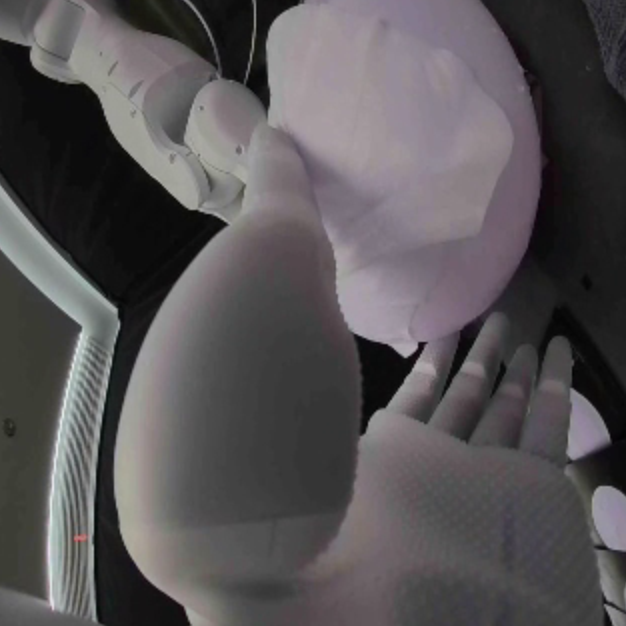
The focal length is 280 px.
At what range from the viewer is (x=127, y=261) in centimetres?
132.7

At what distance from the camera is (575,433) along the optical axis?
14.3cm

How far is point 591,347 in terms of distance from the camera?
11.2 cm

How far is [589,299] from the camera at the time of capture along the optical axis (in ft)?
0.341

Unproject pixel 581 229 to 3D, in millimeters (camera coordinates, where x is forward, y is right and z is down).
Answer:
(95, 141, -34)

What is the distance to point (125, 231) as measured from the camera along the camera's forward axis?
3.963ft

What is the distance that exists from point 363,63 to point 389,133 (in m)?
0.022

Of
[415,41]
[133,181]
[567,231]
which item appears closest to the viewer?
[415,41]

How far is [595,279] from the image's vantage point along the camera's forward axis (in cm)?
9.5

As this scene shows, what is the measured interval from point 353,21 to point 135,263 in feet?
5.351

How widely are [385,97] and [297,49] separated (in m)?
0.038

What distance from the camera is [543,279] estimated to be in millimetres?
142

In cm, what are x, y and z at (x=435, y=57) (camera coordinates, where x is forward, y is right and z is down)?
(6.5, 3.7, -6.6)

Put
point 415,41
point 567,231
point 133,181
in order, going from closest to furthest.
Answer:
1. point 415,41
2. point 567,231
3. point 133,181

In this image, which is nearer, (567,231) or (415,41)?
(415,41)

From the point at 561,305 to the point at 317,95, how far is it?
18.1cm

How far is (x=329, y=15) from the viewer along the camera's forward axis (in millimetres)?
73

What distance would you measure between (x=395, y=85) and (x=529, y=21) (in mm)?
89

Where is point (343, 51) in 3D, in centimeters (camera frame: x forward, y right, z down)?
(7.4, 0.8, -7.1)

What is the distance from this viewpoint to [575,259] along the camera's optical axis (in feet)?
0.349

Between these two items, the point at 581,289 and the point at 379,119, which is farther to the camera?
the point at 581,289

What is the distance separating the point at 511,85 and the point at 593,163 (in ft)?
0.188
